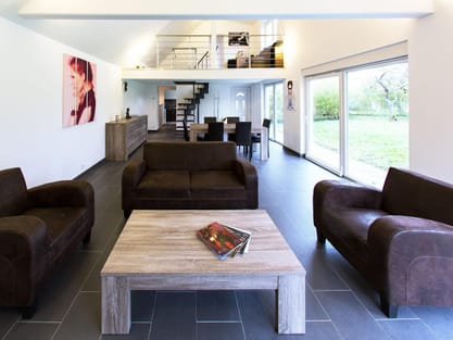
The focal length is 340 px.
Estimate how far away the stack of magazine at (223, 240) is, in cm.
235.9
